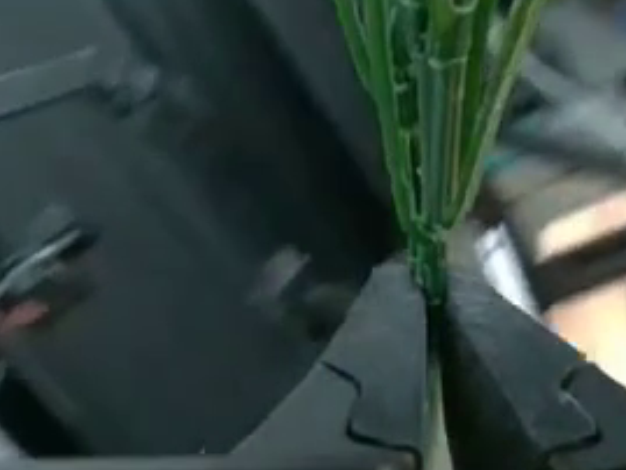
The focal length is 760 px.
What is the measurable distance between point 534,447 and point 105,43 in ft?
8.948

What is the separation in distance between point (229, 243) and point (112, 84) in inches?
80.56

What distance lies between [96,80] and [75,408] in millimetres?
1831

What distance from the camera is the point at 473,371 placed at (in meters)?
0.079

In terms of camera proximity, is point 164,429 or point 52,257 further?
point 164,429

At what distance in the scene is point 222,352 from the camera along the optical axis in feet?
8.963

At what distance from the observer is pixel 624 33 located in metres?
1.193

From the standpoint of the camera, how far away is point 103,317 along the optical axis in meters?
2.478

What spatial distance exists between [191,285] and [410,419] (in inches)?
105.36

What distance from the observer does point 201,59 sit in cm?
286.2

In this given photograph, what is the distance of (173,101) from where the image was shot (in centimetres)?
83.0

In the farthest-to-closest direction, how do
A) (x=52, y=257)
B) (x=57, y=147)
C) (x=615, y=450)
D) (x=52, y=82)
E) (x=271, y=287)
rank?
1. (x=57, y=147)
2. (x=271, y=287)
3. (x=52, y=82)
4. (x=52, y=257)
5. (x=615, y=450)

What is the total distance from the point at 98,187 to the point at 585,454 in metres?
2.577

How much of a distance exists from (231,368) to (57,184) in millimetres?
874

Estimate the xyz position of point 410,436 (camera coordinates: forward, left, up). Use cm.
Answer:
(6.3, -0.8, -1.6)

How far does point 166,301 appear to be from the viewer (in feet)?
8.616

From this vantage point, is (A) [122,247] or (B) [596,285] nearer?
(B) [596,285]

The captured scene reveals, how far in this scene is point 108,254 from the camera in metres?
2.514

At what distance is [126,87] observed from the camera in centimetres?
80.3

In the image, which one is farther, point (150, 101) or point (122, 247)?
point (122, 247)

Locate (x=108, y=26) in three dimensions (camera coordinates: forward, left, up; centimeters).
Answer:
(261.2, 70.8, 72.6)

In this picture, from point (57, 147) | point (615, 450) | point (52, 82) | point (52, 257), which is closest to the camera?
point (615, 450)

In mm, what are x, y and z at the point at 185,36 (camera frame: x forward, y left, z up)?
(2832, 481, 756)
